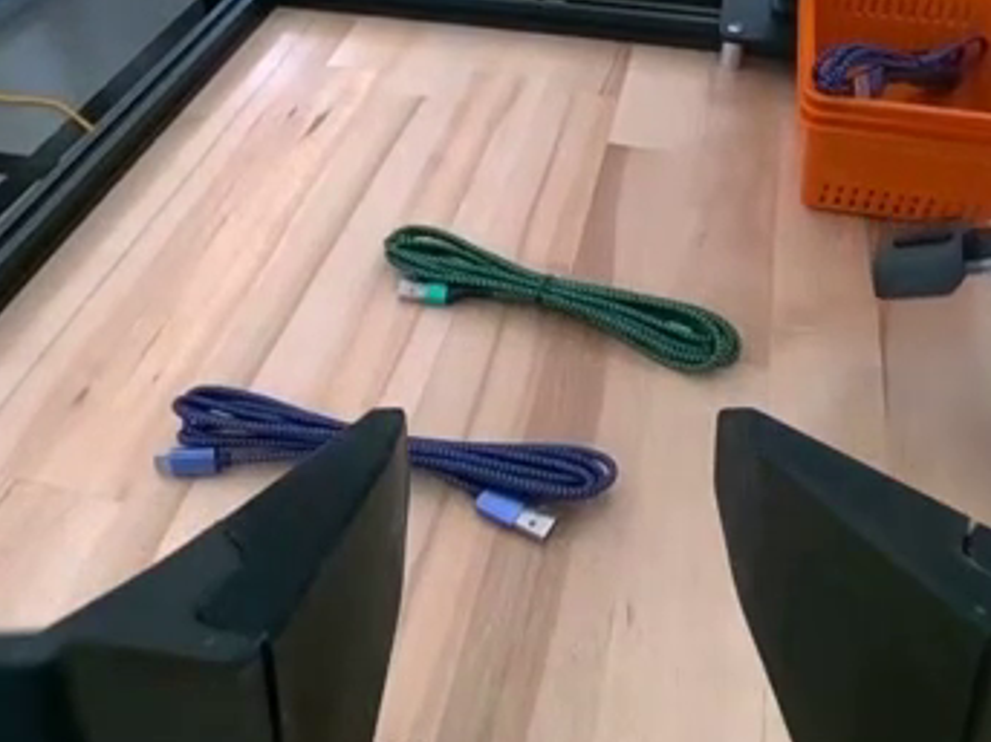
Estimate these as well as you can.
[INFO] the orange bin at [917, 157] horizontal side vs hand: right
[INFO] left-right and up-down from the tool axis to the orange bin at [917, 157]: 0.187 m right / 0.031 m down
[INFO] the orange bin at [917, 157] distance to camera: 0.428 m
